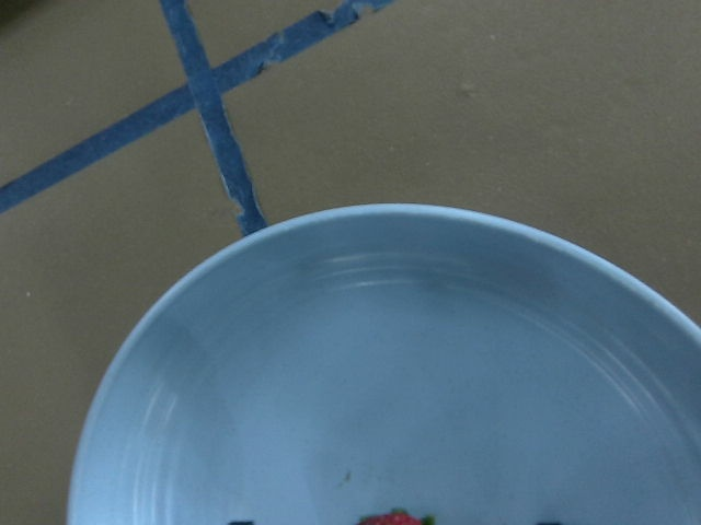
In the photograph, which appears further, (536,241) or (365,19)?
(365,19)

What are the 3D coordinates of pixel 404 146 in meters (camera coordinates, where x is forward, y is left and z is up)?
(0.156, -0.016, 0.036)

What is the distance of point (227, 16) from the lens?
174 mm

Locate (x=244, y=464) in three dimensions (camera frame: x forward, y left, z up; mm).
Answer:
(164, 35, -66)

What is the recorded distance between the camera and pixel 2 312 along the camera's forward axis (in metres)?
0.198

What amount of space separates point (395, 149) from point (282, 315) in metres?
0.063

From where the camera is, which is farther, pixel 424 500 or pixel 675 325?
pixel 424 500

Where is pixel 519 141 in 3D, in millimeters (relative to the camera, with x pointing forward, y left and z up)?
(147, -49, 35)

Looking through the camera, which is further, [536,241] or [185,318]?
[185,318]

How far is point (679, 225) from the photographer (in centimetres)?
13.5

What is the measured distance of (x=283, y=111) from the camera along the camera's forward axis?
168 millimetres

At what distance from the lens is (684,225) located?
0.442 ft

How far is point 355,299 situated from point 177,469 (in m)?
0.082

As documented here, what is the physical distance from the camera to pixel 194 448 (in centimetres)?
16.5

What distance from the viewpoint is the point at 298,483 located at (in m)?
0.160

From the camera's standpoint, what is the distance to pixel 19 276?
0.196 m

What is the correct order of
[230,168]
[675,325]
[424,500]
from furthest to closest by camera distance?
[230,168] > [424,500] > [675,325]

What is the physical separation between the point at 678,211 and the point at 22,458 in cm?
24.0

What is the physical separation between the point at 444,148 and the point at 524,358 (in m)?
0.066

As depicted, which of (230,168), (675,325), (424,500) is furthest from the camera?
(230,168)

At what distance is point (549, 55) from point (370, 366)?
0.105m

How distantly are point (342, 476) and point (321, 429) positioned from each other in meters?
0.016

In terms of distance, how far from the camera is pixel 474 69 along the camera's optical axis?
15.1 cm
